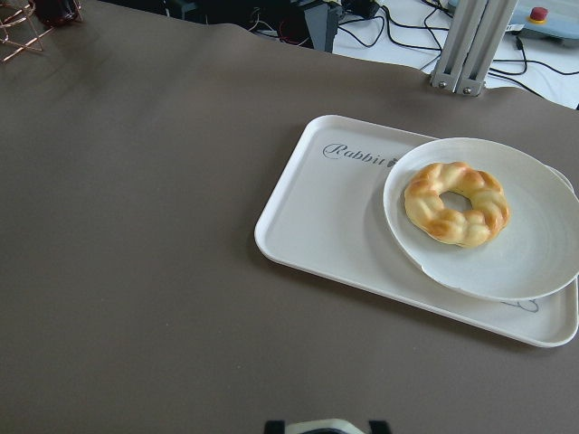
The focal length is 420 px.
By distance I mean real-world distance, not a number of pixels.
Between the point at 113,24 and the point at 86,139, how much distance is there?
26.9 cm

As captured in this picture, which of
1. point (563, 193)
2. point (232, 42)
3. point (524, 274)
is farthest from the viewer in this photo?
point (232, 42)

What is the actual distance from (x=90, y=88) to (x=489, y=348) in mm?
581

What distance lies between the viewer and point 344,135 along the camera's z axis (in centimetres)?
51.9

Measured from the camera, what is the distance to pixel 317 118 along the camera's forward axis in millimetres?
521

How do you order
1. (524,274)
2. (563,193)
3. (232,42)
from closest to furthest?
(524,274) < (563,193) < (232,42)

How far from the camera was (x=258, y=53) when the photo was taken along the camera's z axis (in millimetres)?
626

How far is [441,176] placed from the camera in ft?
1.451

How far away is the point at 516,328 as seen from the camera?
372 millimetres

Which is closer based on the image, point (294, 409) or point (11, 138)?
point (294, 409)

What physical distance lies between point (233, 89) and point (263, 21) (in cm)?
26.8

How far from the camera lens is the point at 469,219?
40.7cm

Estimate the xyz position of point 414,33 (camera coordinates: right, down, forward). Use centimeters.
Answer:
(25.1, -37.0, 84.6)

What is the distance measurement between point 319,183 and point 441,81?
237 millimetres

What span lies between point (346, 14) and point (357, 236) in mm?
640

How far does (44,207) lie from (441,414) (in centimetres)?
44.3

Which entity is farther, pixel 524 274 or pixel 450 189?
pixel 450 189

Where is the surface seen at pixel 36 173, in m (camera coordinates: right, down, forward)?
(-0.298, -0.050, 0.489)

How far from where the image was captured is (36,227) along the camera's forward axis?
0.443 metres

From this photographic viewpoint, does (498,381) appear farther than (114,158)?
No

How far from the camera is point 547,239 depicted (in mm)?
421

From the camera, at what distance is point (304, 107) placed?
554 mm

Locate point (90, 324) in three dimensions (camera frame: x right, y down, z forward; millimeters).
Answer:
(-181, 99, 379)
